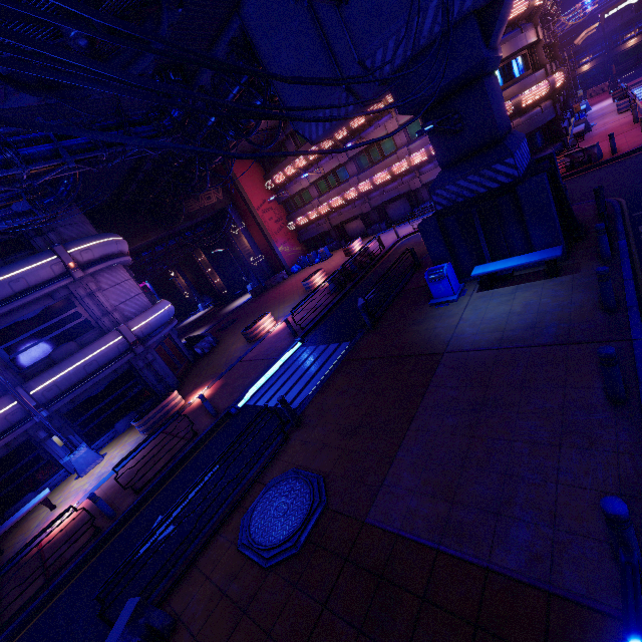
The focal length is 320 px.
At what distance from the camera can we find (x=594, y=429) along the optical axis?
5.22 metres

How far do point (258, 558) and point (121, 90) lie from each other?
24.2ft

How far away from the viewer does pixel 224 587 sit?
6086 millimetres

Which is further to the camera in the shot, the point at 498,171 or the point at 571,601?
the point at 498,171

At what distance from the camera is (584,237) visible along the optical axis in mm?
10703

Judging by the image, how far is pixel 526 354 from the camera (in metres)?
7.41

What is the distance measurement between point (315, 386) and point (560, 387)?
6.93 metres

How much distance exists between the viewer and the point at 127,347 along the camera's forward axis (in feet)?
55.9

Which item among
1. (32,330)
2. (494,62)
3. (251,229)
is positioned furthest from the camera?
(251,229)

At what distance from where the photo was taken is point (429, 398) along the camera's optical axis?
7.73 meters

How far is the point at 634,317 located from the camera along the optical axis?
678 cm

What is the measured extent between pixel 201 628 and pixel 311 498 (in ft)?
9.05

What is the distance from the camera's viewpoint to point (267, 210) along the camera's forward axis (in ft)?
111

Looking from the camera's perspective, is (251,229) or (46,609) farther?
(251,229)

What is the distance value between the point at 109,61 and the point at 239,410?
12.6m

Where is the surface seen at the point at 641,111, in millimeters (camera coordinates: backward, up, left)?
(-21000, 13683, -20967)

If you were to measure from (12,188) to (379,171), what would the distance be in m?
24.1

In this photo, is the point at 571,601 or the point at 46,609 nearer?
the point at 571,601

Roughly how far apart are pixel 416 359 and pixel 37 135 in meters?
13.7

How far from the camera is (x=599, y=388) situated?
579 centimetres

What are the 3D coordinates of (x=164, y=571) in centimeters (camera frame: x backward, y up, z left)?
(-745, -581, 364)

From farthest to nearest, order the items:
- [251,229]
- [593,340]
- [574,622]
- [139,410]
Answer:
[251,229], [139,410], [593,340], [574,622]

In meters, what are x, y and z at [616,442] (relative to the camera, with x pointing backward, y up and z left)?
(-4.89, -1.86, -4.50)
